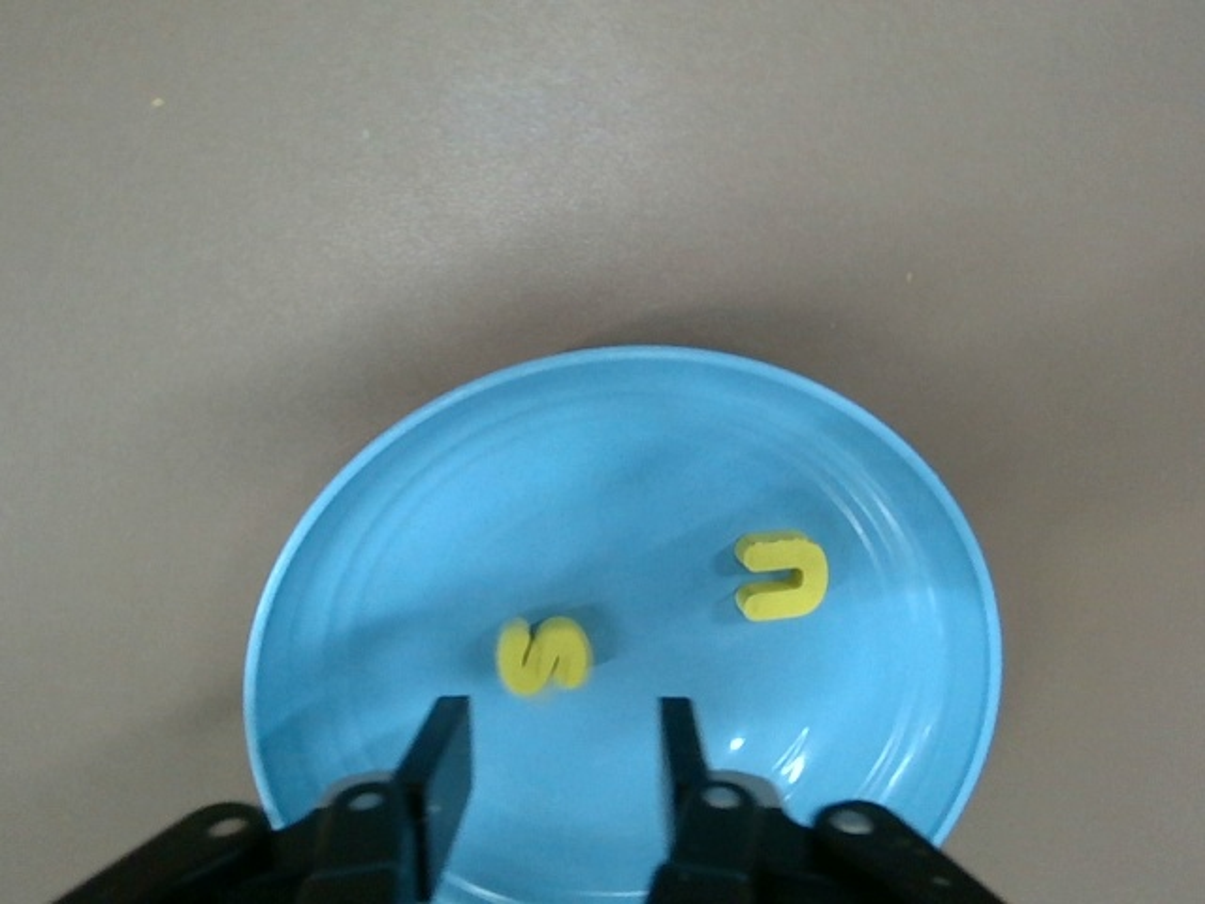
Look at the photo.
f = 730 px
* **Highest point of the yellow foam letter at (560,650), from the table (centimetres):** 1.5
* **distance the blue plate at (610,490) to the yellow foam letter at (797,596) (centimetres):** 5.8
